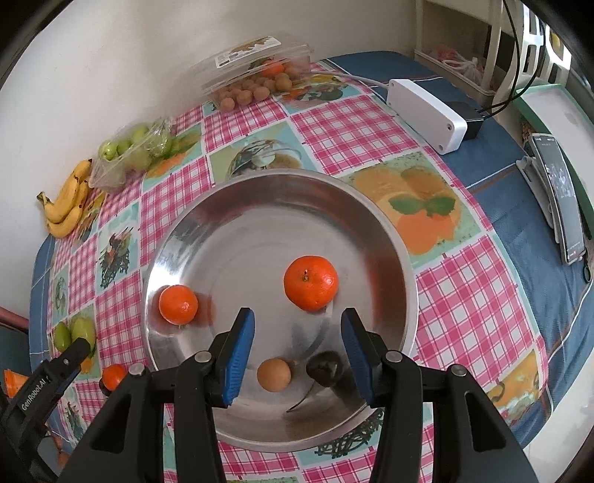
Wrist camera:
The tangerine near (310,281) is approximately 4 cm in width.
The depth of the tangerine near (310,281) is 16 cm.
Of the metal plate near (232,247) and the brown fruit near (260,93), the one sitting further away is the brown fruit.
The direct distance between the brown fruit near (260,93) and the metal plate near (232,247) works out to 27 cm.
